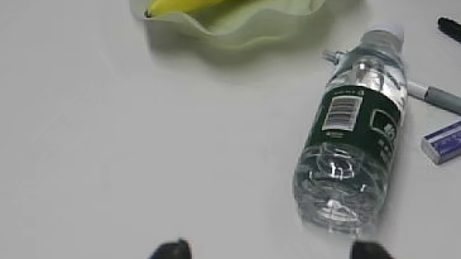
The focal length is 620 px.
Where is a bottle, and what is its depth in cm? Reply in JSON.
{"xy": [347, 154], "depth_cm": 38.0}
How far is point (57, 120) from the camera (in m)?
0.495
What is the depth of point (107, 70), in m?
0.531
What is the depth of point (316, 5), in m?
0.499
